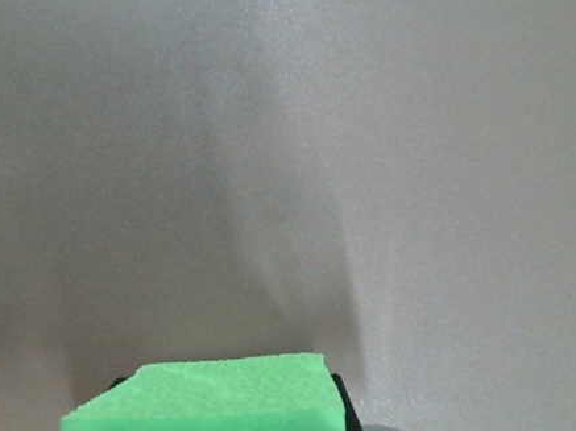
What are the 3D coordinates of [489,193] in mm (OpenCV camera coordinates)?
(70, -8, 182)

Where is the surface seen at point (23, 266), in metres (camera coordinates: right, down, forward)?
(-0.088, 0.017, 0.165)

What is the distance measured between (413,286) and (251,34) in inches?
4.08

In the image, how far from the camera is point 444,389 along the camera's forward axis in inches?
6.92

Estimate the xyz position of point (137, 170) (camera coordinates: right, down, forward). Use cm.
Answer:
(-5.1, -1.5, 17.1)

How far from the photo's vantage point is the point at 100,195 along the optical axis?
169 mm

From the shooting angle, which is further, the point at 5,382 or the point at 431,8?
the point at 431,8

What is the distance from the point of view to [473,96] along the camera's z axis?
183 mm

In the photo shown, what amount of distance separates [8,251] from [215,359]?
0.078m

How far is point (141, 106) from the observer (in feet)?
0.565

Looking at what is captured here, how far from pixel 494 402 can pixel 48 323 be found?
0.502 feet

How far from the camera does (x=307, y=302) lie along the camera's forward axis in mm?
173

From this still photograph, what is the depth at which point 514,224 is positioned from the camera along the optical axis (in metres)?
0.182

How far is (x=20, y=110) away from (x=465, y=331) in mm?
170

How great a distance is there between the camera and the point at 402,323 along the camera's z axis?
176 mm

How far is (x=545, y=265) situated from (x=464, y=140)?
5.2 centimetres

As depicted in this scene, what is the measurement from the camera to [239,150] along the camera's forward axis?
0.174m

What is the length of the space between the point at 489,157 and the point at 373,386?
8.9 cm

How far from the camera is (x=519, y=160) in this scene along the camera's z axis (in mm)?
184
